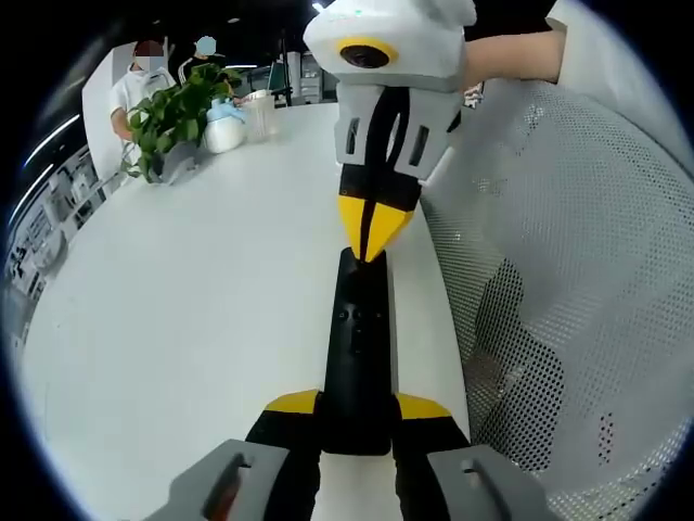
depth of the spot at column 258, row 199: 11 inches.
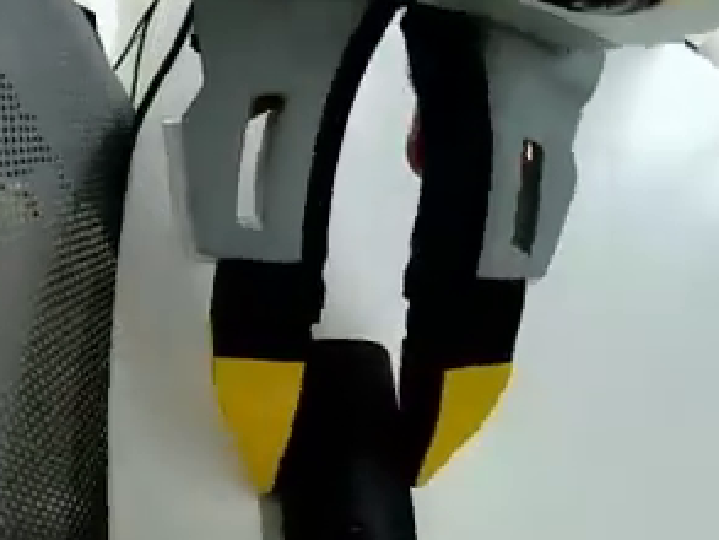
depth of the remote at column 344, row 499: 5 inches.
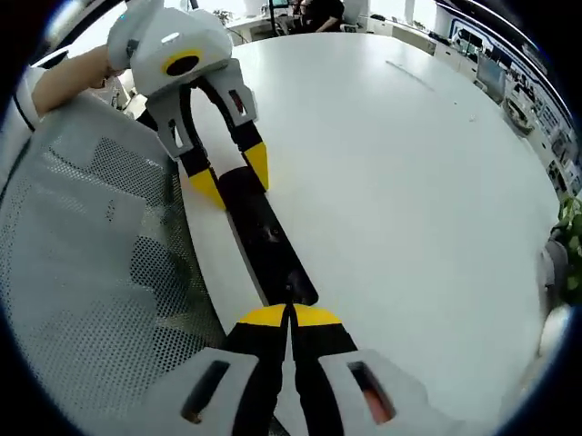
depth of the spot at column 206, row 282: 6 inches.
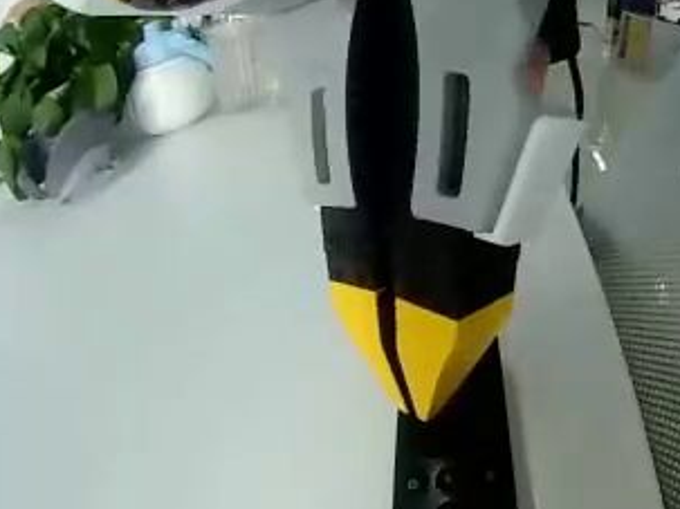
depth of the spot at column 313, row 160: 5 inches.
